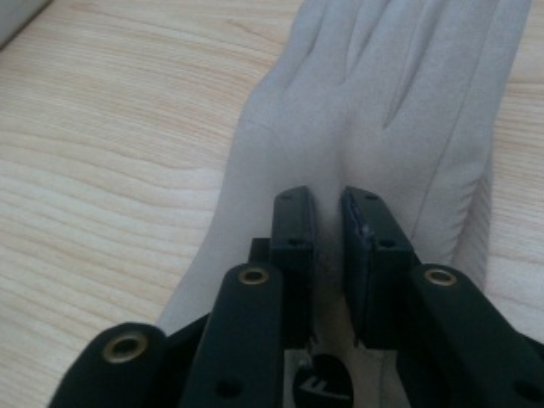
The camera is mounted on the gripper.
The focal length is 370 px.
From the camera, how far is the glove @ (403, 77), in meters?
Estimated at 0.090 meters.
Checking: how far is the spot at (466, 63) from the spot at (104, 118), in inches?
Around 6.4 inches, point to point.
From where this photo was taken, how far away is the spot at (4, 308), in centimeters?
The spot at (4, 308) sits about 14.1 centimeters away.
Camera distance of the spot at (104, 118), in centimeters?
18.4 centimeters from the camera.
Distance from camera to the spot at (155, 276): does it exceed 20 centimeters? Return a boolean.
False
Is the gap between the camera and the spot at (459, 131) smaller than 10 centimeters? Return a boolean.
True
